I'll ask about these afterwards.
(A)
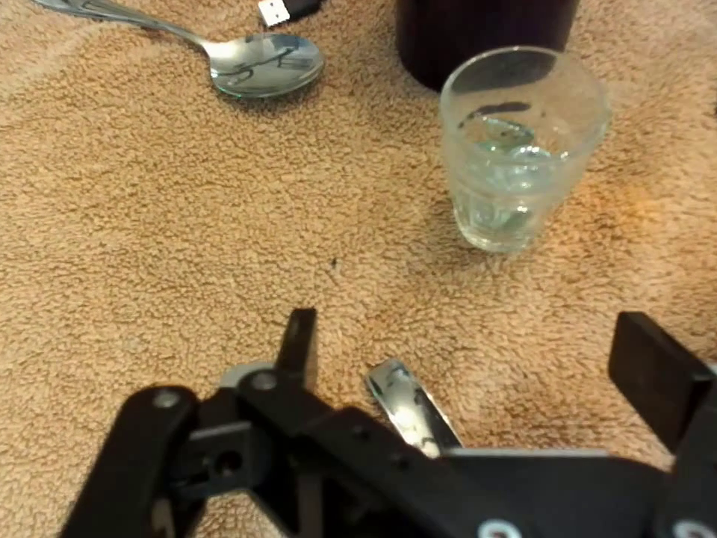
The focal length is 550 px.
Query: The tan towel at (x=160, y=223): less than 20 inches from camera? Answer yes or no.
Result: Yes.
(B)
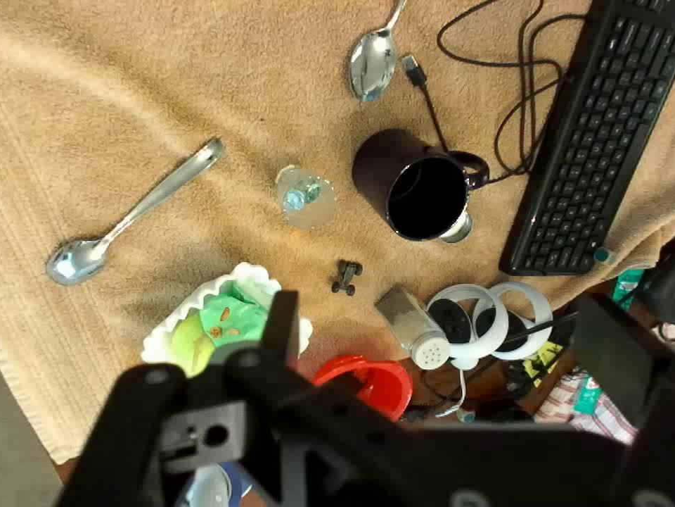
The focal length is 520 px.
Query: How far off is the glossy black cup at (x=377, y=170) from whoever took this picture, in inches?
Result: 18.4 inches.
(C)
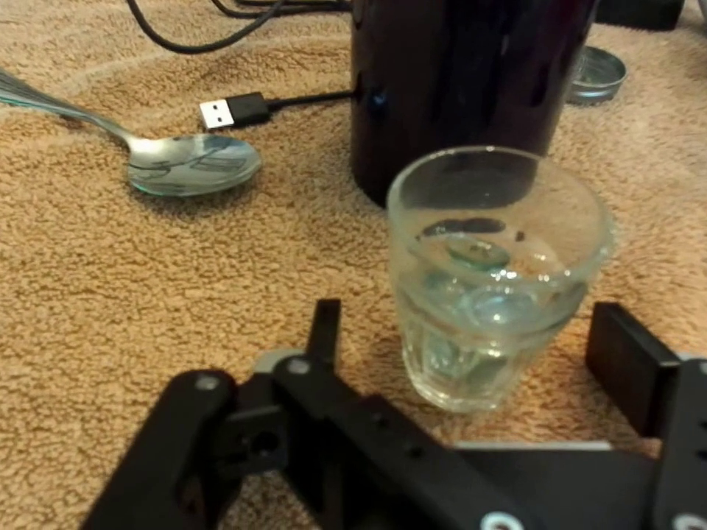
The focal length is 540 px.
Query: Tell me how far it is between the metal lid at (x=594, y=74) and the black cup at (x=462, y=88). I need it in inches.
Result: 6.1 inches.
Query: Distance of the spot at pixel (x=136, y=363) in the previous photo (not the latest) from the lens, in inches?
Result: 21.9 inches.
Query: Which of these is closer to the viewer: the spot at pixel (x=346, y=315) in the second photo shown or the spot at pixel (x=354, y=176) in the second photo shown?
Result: The spot at pixel (x=354, y=176) in the second photo shown.
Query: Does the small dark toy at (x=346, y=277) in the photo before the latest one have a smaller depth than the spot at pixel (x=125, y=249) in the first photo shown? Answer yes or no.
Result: No.
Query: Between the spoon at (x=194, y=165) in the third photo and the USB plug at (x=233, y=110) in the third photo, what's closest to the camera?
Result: The spoon.
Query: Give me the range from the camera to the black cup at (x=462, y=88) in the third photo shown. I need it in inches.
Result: 6.6 inches.
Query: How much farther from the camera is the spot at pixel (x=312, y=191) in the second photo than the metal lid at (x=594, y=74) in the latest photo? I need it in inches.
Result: 7.1 inches.
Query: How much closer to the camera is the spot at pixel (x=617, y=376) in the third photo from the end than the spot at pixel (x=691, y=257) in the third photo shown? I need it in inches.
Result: 1.5 inches.
